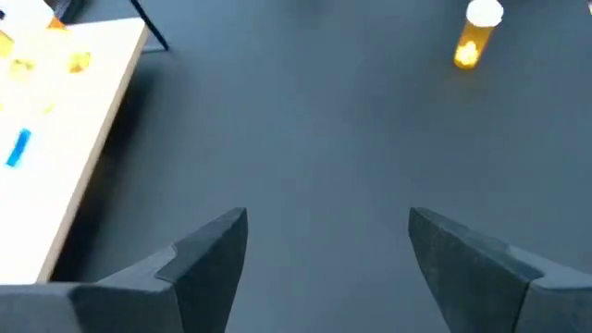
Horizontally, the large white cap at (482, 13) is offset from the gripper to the right.
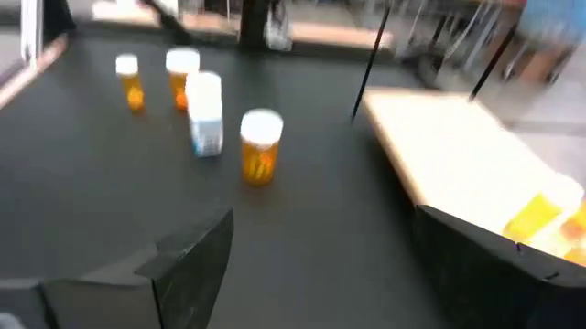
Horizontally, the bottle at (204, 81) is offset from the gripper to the left.
